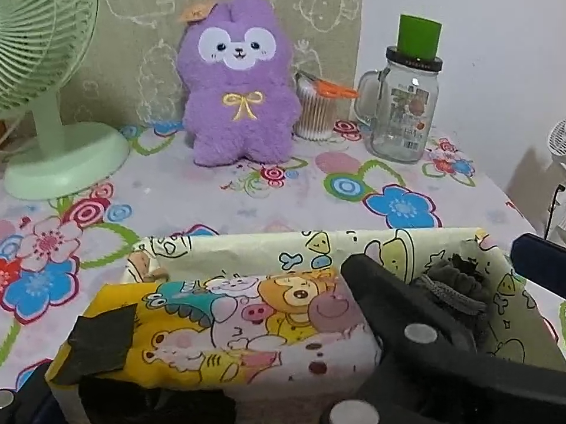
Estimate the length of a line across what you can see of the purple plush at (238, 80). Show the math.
Physical size ≈ 12.1 cm
Opposite edges: (186, 87), (289, 75)
Apparent size = √((289 - 186)² + (87 - 75)²) = 104 px
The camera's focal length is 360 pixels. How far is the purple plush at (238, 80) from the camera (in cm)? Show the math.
Depth = focal length · physical size / apparent size = 360 · 12.1 / 104 = 41.9 cm
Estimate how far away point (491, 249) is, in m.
0.170
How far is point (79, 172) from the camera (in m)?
0.373
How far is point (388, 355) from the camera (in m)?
0.068
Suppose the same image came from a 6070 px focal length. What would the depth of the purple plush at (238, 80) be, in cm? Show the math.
Depth = focal length · physical size / apparent size = 6070 · 12.1 / 104 = 706.2 cm
